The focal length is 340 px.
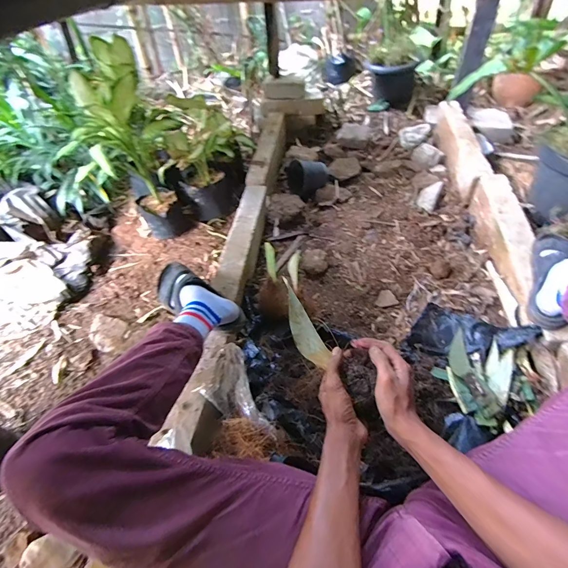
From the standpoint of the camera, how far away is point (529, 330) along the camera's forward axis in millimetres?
826

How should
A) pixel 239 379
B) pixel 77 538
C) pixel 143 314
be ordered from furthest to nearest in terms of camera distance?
1. pixel 143 314
2. pixel 239 379
3. pixel 77 538

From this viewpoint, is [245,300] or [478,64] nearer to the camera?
[245,300]

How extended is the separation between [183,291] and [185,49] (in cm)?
227.3

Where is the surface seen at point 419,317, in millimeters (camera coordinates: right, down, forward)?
(366, 92, 927)

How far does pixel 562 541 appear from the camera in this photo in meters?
0.32

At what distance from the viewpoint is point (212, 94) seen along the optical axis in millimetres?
2220

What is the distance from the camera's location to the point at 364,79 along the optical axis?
2070mm

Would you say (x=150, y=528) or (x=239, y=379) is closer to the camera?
(x=150, y=528)

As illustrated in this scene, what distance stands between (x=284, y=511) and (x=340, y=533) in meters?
0.07

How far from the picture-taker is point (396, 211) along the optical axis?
1.35 metres

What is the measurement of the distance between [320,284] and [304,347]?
0.60 meters

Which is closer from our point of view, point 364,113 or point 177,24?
point 364,113

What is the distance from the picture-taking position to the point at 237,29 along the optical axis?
2322 mm

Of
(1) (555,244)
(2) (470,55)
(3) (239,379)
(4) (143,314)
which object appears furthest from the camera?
(2) (470,55)

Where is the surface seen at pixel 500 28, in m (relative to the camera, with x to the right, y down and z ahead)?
(1.285, -1.523, 2.036)

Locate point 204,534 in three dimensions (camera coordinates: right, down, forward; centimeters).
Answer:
(-8.9, 28.2, 38.6)

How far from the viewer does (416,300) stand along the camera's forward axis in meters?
1.01

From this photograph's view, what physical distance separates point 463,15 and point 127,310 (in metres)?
2.57

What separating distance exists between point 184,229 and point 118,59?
0.61 metres

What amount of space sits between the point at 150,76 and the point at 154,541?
2.73 meters

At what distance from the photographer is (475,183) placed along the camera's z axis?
1233 millimetres

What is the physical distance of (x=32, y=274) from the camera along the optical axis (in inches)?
45.93
